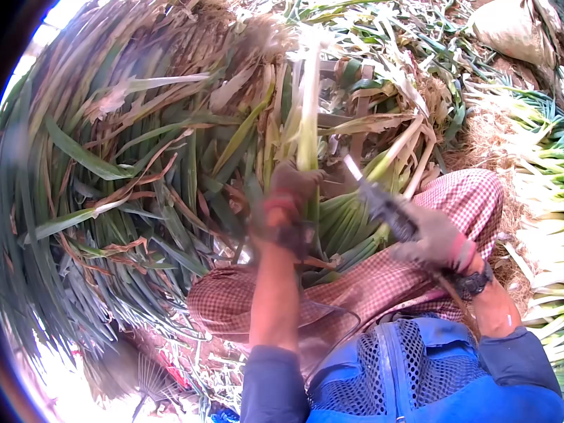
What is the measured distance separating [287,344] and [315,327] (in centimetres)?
10.3

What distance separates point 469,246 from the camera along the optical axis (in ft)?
0.702

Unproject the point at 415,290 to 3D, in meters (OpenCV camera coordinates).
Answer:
(0.228, 0.139, 0.305)

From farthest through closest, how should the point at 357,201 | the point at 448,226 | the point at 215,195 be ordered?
the point at 215,195 → the point at 357,201 → the point at 448,226

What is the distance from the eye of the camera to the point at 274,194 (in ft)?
1.159

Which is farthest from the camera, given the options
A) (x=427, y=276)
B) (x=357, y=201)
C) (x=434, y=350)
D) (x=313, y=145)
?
(x=357, y=201)

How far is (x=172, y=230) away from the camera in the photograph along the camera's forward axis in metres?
0.446

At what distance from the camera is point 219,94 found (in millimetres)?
467

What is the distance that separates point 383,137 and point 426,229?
1.318ft

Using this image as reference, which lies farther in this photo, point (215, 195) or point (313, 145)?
point (215, 195)

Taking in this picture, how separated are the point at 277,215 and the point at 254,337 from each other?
0.631 feet

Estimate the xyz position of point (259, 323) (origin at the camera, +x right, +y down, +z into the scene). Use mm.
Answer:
(-37, 163, 285)

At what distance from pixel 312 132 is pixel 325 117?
15.7 cm

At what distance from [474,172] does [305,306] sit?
0.412 meters

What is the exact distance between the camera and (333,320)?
1.166ft

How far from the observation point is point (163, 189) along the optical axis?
42.1 cm

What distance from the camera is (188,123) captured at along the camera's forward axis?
434 mm

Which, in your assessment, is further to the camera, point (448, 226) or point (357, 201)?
point (357, 201)

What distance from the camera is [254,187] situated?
524 mm

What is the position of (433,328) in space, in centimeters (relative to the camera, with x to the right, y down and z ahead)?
(20.1, 16.2, 20.9)

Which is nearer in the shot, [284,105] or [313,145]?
[313,145]

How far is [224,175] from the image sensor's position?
0.525 m

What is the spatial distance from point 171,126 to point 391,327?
538mm
